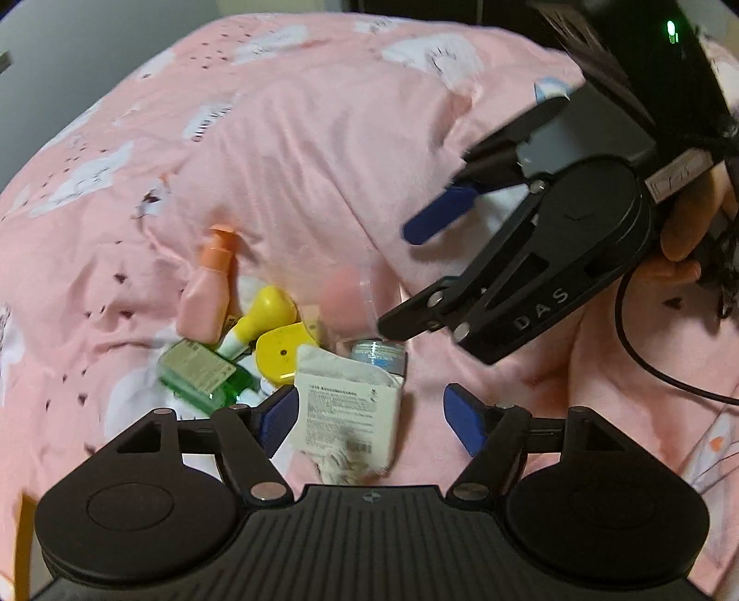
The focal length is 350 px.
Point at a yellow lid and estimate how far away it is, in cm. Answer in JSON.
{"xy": [281, 353], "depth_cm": 24.6}
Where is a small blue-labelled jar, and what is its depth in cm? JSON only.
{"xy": [378, 353], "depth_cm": 23.5}
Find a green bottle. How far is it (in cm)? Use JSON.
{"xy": [198, 374], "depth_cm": 23.8}
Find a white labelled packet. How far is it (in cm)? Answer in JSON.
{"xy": [348, 407], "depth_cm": 20.6}
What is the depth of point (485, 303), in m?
0.108
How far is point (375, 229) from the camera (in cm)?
24.1
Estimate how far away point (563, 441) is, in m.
0.081
